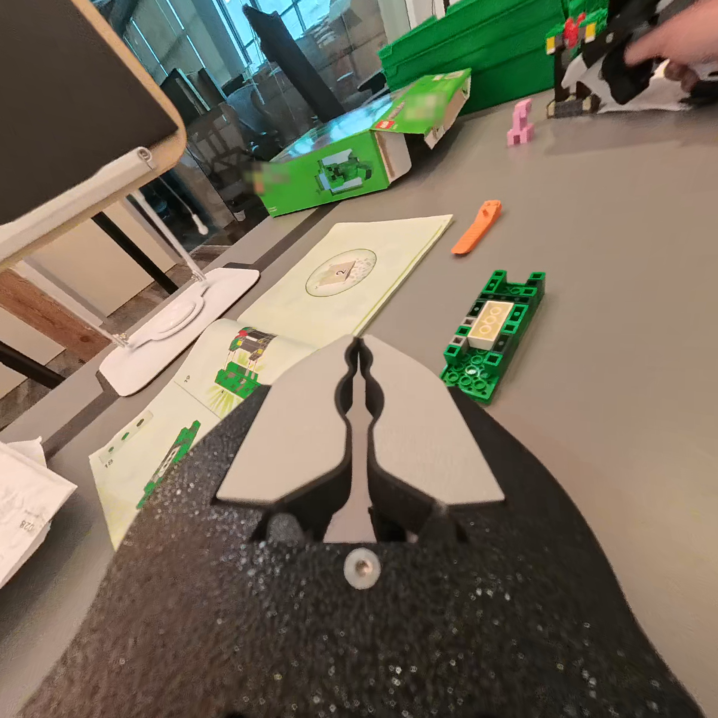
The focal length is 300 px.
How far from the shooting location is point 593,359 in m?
0.161

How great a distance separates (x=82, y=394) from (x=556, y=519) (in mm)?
518

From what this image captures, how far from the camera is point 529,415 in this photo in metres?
0.156

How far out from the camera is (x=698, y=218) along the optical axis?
0.634 feet

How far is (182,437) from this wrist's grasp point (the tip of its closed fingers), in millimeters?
196

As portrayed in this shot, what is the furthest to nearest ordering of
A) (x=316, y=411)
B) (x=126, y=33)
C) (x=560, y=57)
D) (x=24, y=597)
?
(x=126, y=33) → (x=560, y=57) → (x=24, y=597) → (x=316, y=411)

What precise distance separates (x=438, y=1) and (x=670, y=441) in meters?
4.716

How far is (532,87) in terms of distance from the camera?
454 millimetres

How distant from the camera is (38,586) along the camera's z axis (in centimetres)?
20.8

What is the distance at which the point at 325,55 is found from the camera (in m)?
3.360

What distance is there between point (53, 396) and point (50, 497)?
0.972 ft

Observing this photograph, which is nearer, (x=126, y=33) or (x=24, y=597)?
(x=24, y=597)

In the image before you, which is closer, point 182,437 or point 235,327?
point 182,437

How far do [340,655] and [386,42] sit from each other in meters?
4.822

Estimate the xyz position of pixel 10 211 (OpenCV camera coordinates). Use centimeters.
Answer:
(-32.2, -13.7, 27.8)

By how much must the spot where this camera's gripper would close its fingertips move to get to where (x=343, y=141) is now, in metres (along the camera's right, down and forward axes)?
(-0.022, -0.291, 0.271)

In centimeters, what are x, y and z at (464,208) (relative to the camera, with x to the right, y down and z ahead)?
(11.2, -15.9, 31.9)

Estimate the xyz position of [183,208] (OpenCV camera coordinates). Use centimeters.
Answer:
(-205.7, -176.3, 353.7)

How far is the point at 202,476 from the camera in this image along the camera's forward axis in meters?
0.068

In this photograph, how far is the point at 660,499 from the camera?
0.379ft

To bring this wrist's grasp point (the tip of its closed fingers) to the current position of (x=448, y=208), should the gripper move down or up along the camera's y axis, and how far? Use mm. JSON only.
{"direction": "up", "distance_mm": 157}

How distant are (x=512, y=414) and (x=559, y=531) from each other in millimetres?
109

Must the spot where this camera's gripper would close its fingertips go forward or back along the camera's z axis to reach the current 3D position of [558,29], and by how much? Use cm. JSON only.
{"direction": "forward", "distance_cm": 17.9}

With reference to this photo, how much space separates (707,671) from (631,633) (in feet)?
0.289

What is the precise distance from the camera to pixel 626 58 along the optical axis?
0.270 meters

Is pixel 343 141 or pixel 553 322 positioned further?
pixel 343 141

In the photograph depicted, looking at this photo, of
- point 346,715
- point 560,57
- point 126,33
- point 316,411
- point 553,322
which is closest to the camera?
point 346,715
